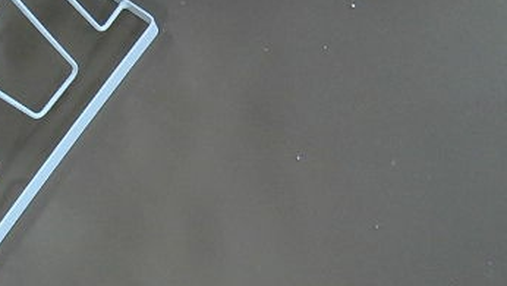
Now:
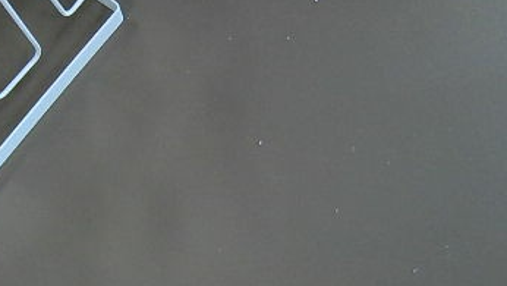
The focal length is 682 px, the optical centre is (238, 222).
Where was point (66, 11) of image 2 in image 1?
[101, 26]
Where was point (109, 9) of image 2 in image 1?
[143, 22]
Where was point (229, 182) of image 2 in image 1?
[267, 198]
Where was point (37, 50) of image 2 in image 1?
[73, 67]
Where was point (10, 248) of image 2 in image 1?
[55, 267]
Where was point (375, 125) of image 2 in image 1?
[415, 137]
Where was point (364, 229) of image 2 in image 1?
[404, 245]
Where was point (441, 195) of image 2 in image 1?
[483, 209]
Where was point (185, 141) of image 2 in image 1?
[222, 157]
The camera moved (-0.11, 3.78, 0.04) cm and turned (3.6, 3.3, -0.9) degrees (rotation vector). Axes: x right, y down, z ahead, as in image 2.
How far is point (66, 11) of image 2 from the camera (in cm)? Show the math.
Match in image 1: (101, 26)
Lens distortion: small
Without the rotation = (101, 26) rotated by (-3.6, -3.3, 0.9) degrees = (65, 67)
Shift in y = 67 − 11 = 56 px
Pixels from centre = 67 − 222 = -155 px
Depth = (focal length × move down − pixels from centre × move ahead) / shift = (682 × 3.78 − (-155) × 0.04) / 56 = (2577.96 − (-6.2)) / 56 = 2584.16 / 56 = 46.1 cm
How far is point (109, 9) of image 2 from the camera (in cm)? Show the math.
Match in image 1: (143, 22)
Lens distortion: small
Without the rotation = (143, 22) rotated by (-3.6, -3.3, 0.9) degrees = (107, 64)
Shift in y = 64 − 9 = 55 px
Pixels from centre = 64 − 222 = -158 px
Depth = (focal length × move down − pixels from centre × move ahead) / shift = (682 × 3.78 − (-158) × 0.04) / 55 = (2577.96 − (-6.32)) / 55 = 2584.28 / 55 = 47.0 cm
